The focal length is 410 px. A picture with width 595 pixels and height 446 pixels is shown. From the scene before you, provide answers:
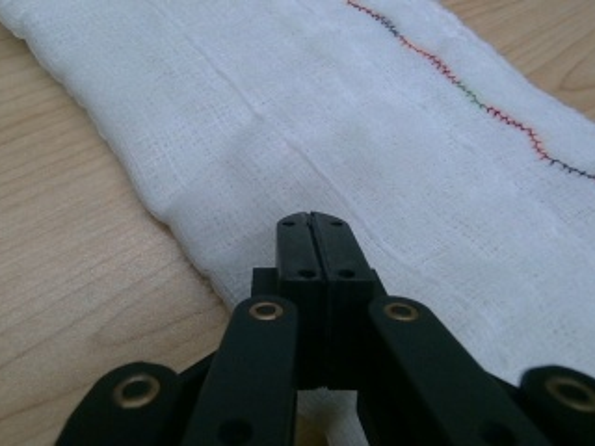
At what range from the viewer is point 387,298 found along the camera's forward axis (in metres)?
0.073

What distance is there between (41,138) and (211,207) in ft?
0.205

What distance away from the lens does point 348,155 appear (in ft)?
0.459

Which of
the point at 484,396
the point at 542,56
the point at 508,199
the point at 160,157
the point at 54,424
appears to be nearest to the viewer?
the point at 484,396

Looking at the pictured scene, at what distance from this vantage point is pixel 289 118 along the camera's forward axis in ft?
0.460

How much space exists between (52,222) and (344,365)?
95 mm

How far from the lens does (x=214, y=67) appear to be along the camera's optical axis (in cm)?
14.2

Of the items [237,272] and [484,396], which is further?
[237,272]

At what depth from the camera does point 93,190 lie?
0.402 ft

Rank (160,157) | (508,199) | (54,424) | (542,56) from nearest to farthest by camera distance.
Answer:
(54,424) < (160,157) < (508,199) < (542,56)

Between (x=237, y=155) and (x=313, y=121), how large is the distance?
0.031 metres

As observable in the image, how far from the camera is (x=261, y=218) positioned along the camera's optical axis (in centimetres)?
12.3

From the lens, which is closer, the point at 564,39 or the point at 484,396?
the point at 484,396

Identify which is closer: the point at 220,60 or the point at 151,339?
the point at 151,339

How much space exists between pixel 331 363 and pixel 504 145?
0.400ft

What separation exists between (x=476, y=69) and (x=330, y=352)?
0.146 m

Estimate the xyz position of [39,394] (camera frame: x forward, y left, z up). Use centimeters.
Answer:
(9.7, 6.5, -4.4)

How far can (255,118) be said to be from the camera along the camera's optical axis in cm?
13.7

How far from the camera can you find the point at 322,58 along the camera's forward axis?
0.155 m

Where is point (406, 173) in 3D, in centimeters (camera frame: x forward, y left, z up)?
(14.3, -3.7, 1.7)

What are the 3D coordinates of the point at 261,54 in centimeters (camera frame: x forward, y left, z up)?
(15.0, 1.4, 6.3)

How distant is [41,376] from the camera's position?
9.9 centimetres
